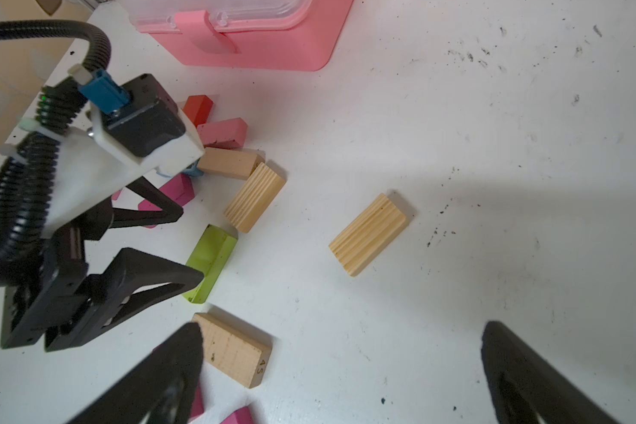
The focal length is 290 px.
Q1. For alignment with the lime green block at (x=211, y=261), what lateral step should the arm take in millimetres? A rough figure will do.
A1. Left 117 millimetres.

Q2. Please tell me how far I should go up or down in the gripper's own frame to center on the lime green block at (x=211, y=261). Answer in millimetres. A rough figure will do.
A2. Down 94 millimetres.

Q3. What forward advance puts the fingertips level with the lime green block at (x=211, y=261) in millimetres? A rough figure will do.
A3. Approximately 141 millimetres.

